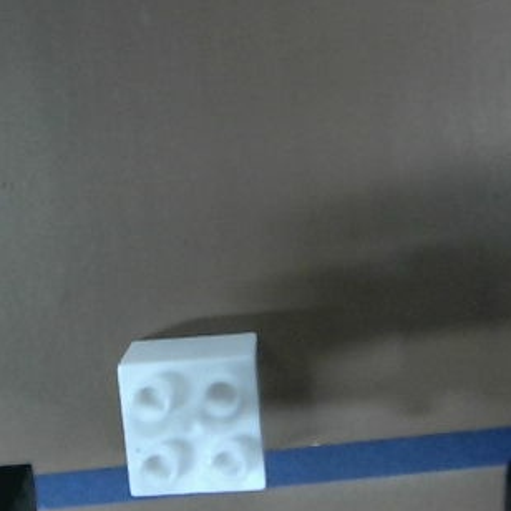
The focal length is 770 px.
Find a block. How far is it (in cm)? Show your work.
Position in the image: (186, 390)
Edges: (185, 339), (195, 491)
Size in pixels = sqrt((195 - 185)^2 + (491 - 339)^2) = 152 px
Actual size: about 3.4 cm
Depth = focal length * actual size / size in pixels = 770 * 3.4 / 152 = 17.2 cm
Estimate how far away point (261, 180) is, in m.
0.185
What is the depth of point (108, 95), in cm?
18.5
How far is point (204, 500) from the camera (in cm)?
19.6
